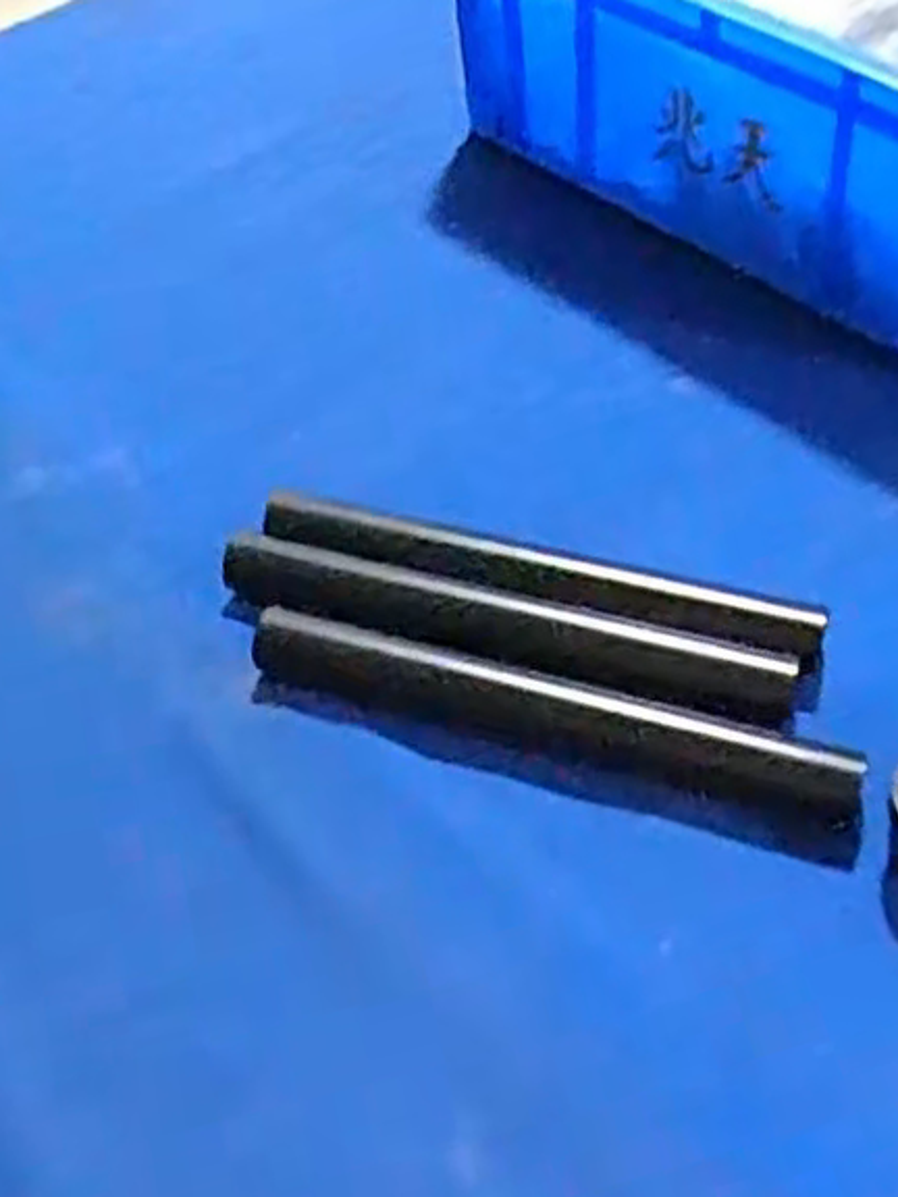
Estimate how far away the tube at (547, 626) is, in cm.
50.5
